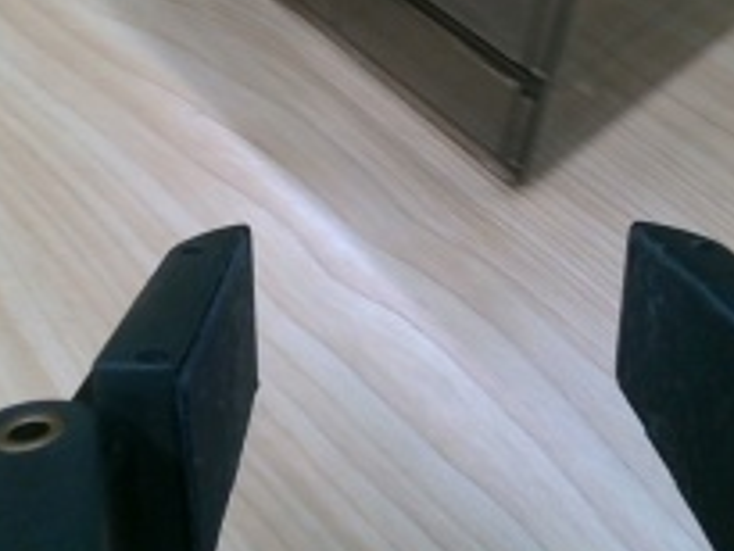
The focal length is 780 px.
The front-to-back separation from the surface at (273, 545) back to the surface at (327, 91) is seven centimetres.
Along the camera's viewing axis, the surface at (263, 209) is twenty-one centimetres out.
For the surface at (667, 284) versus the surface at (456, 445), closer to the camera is the surface at (667, 284).
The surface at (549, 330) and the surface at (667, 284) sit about eleven centimetres from each other.
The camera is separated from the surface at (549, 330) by nineteen centimetres.
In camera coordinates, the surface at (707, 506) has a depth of eight centimetres.
